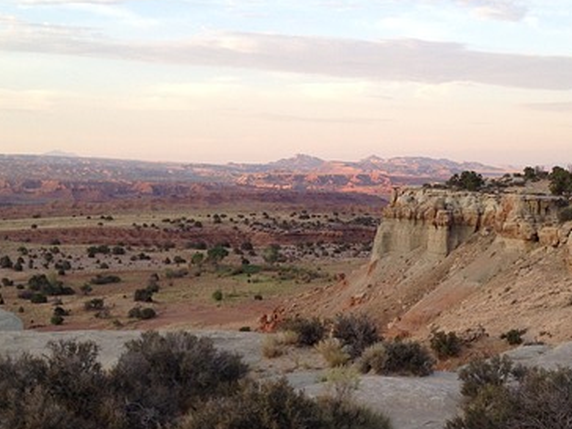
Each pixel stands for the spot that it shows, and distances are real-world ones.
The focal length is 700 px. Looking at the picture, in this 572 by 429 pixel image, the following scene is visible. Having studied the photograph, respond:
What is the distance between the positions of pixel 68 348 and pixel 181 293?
25.2m

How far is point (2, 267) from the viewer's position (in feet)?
146

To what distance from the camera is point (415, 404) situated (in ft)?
34.6

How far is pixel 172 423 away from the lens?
9.09 m

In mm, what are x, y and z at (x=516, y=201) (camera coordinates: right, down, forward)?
(9453, -525, 28030)

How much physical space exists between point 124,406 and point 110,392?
0.41 m

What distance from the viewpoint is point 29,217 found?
81399 mm

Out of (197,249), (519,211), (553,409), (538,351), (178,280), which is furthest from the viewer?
(197,249)

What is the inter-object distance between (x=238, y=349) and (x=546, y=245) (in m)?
16.3

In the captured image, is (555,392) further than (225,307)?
No

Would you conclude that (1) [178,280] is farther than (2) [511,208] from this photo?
Yes

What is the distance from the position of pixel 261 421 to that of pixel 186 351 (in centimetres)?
350

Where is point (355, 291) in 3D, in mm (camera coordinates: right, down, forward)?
(3061, 3374, 30162)

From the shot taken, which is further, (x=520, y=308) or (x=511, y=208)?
(x=511, y=208)

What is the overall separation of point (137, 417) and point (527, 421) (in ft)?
16.4

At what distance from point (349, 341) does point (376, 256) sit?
17.2 m

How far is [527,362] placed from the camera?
13.6 metres

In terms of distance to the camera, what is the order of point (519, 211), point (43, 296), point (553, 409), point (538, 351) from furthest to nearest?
point (43, 296) → point (519, 211) → point (538, 351) → point (553, 409)

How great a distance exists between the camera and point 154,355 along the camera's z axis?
10.8 m

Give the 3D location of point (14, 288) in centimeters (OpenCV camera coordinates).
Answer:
(-1389, 385, 3689)

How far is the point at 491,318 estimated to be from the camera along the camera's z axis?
22725 mm

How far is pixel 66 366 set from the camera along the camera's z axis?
9871mm

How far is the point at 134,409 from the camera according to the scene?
9418 millimetres
